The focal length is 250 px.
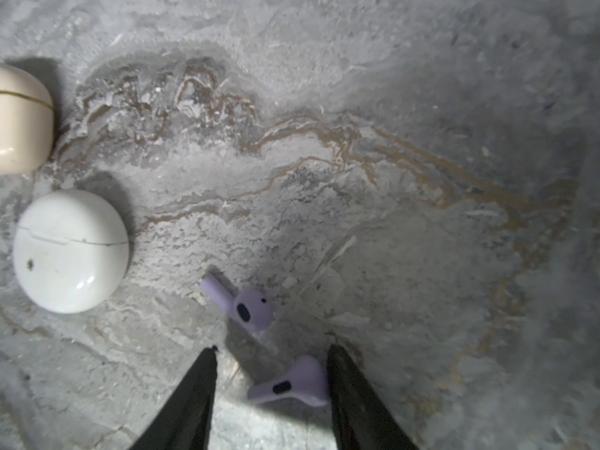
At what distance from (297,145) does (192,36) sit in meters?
0.066

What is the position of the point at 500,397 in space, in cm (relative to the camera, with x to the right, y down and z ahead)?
(6.8, 5.5, 9.5)

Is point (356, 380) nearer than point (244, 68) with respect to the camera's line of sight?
Yes

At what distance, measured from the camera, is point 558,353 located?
93 millimetres

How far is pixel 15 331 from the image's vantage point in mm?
116

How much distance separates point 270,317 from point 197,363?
2.9 centimetres

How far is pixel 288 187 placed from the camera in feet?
0.332

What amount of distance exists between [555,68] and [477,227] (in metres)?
0.054

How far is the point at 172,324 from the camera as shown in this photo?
10.7 centimetres

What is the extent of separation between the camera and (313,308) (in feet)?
0.331

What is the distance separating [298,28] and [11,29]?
0.508 feet

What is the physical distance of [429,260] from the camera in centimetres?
9.7

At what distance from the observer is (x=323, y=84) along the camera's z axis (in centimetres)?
9.9

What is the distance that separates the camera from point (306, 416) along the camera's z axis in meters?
0.102

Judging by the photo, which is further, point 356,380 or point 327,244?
point 327,244

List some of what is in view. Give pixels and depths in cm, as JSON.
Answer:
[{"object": "lavender earbud", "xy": [291, 384], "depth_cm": 10.0}]

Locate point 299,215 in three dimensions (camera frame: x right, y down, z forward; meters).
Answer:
(-0.001, -0.004, 0.101)
